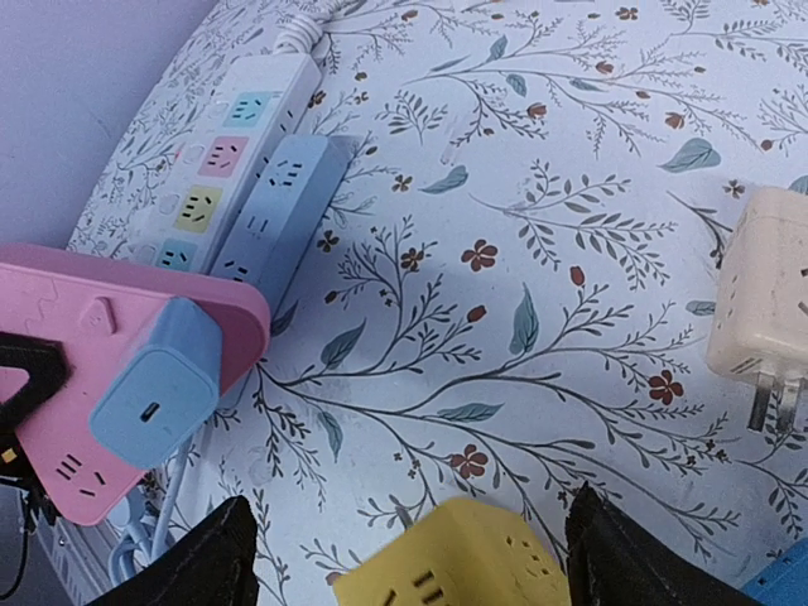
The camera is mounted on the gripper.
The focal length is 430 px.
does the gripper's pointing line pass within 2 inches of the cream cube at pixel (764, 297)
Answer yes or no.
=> No.
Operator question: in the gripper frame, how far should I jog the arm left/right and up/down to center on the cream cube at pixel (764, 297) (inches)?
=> Aligning the claw with the cream cube at pixel (764, 297) in the gripper frame takes 4.1 inches right and 1.8 inches up.
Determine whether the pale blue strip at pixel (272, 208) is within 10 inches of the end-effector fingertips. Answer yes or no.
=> Yes.
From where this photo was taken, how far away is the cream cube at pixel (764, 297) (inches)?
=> The cream cube at pixel (764, 297) sits about 3.8 inches away.
